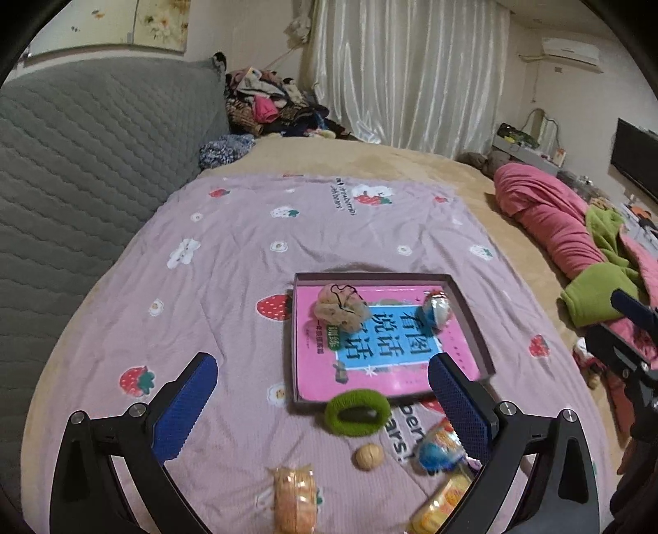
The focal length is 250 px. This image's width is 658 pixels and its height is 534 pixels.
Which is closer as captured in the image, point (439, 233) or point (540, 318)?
point (540, 318)

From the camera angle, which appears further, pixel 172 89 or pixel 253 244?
pixel 172 89

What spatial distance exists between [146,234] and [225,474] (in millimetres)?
563

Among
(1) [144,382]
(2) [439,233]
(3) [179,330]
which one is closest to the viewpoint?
(1) [144,382]

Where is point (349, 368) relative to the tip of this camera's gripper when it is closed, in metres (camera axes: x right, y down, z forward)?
(0.035, 0.088, 0.212)

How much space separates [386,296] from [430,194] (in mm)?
562

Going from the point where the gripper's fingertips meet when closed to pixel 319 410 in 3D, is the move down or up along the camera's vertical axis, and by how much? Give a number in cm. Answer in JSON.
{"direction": "down", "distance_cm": 12.8}

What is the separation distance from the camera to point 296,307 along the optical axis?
1.342 ft

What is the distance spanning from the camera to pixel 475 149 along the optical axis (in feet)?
7.673

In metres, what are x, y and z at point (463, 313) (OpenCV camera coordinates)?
(0.251, 0.059, 0.410)

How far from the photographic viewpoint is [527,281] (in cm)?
51.7

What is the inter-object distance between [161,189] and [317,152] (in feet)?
2.480

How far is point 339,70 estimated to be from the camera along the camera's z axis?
1708mm

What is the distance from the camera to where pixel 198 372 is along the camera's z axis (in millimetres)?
92

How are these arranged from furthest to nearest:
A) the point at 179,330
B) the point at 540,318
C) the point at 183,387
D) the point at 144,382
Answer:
the point at 540,318, the point at 179,330, the point at 144,382, the point at 183,387

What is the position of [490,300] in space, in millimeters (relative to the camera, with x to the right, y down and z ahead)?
(348, 40, 454)

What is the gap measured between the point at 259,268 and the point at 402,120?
243.0cm

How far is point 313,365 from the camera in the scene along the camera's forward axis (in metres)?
0.342

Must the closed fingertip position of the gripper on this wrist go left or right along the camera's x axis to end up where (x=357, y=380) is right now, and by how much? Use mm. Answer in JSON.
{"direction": "right", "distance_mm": 44}

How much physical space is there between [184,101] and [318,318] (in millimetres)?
1085

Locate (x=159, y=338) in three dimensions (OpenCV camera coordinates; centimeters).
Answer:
(-26.1, 9.0, 33.2)

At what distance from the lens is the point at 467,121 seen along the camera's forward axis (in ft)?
6.895

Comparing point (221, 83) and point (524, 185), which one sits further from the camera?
point (221, 83)

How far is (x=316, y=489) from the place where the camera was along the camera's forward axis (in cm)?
21.3

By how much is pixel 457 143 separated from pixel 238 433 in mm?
3123

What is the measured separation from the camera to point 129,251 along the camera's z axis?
475 millimetres

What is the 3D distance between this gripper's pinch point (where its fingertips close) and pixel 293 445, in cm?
20.8
